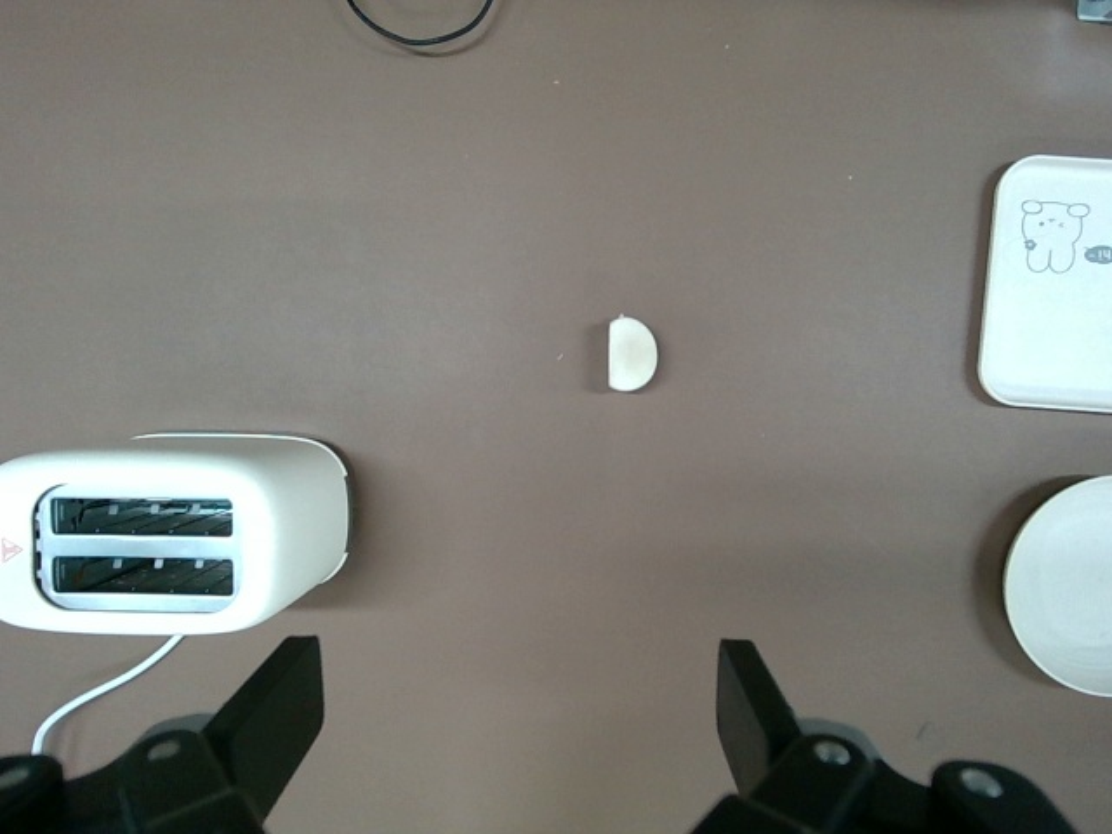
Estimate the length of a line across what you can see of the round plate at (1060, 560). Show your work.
Actual size: about 16.8 cm
Edge pixels: (1058, 496), (1058, 680)
Size in the image = 680 - 496 = 184 px
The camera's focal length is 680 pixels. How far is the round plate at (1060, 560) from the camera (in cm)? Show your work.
Depth = focal length * actual size / size in the image = 680 * 16.8 / 184 = 62.1 cm
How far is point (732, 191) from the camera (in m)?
0.60
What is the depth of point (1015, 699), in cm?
61.8
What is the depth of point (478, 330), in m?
0.61
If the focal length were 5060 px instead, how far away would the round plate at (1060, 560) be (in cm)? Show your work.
Depth = focal length * actual size / size in the image = 5060 * 16.8 / 184 = 462.0 cm
